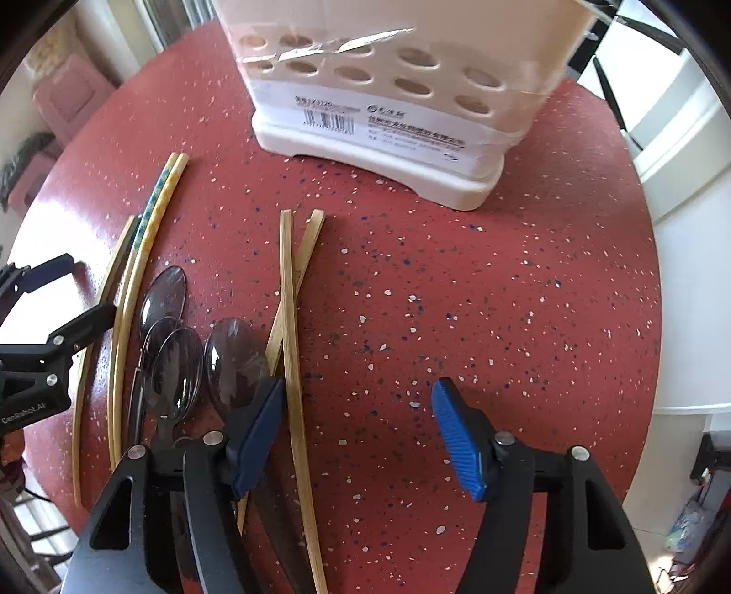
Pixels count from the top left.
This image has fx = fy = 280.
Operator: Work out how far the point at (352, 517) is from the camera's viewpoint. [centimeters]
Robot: 10.6 cm from the camera.
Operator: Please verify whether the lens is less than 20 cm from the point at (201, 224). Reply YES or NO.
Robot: YES
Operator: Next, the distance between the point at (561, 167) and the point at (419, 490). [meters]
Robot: approx 0.240 m
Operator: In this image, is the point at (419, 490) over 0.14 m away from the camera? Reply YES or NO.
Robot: NO
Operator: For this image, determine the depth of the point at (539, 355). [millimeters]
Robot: Approximately 123 mm.
